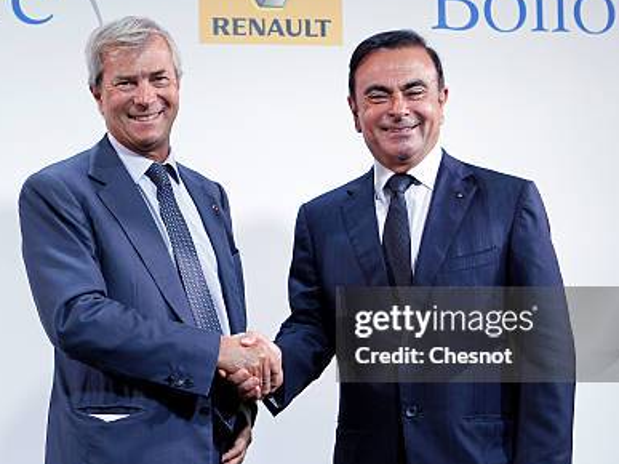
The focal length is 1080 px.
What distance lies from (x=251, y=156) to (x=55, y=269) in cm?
92

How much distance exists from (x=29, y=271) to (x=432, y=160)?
37.3 inches

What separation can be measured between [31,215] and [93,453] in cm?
51

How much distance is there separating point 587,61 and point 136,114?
4.66 feet

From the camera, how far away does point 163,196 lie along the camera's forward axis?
2.35 metres

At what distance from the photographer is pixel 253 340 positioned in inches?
89.5

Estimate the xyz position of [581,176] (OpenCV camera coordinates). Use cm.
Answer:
(76, -16, 311)

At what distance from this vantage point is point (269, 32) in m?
2.98

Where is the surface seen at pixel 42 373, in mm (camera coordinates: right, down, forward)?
(-706, 375, 2838)

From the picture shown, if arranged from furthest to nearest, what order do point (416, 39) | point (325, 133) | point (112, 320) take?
point (325, 133) → point (416, 39) → point (112, 320)

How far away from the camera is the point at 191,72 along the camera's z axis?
116 inches

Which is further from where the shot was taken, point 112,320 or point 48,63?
point 48,63

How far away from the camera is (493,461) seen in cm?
231

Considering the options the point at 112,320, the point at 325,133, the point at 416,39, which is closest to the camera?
the point at 112,320

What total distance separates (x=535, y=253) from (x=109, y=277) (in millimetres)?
893

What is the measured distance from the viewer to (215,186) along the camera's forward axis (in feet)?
8.59

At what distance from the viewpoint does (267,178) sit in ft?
9.69

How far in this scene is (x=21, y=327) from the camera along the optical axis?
9.29 ft

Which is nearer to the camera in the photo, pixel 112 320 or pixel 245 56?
pixel 112 320

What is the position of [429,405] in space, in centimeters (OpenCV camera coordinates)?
(26, 37, 234)

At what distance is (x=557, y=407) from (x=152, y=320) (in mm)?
842

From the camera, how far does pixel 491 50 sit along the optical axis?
3.08 m

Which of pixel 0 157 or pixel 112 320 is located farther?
pixel 0 157
